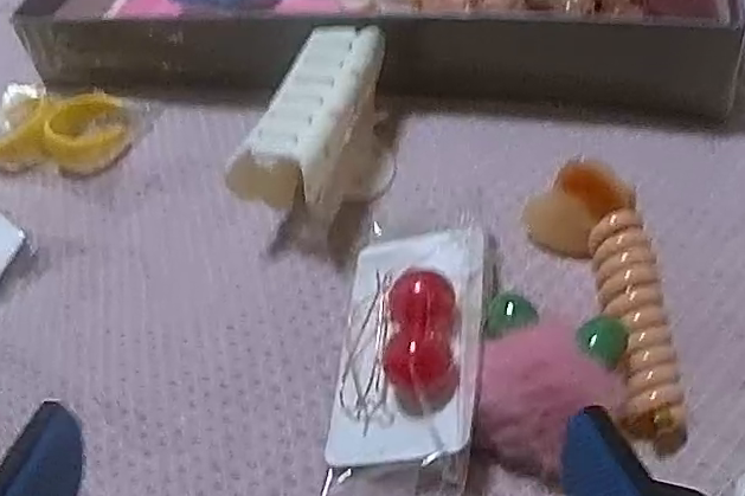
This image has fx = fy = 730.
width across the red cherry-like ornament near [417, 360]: 1.8 centimeters.
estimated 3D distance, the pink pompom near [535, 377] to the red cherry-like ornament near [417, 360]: 2.8 centimeters.
